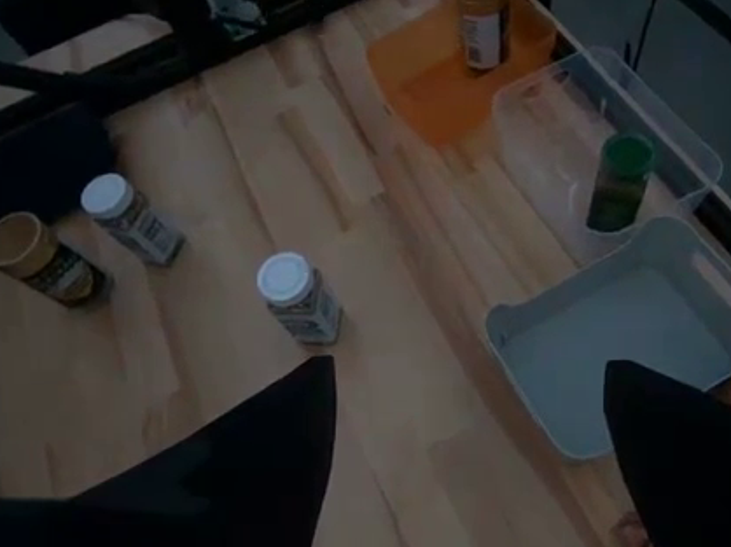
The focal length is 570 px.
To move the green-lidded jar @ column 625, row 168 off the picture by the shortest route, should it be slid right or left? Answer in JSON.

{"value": "right"}

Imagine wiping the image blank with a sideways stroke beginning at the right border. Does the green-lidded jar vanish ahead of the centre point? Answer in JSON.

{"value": "yes"}

